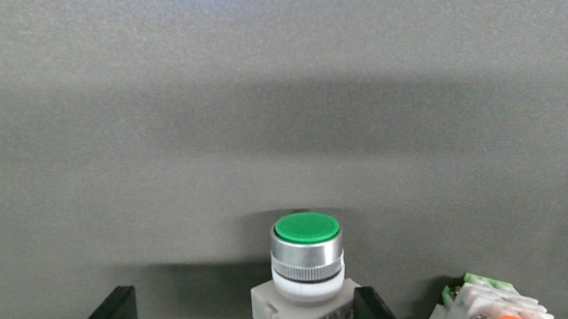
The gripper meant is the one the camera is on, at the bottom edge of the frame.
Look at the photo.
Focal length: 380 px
The green-capped button at (x=306, y=305) lies at roughly 5.5 in from the camera.
The planar move that aligns the end effector with the green-capped button at (x=306, y=305) is 0.9 in to the right and 0.5 in up.
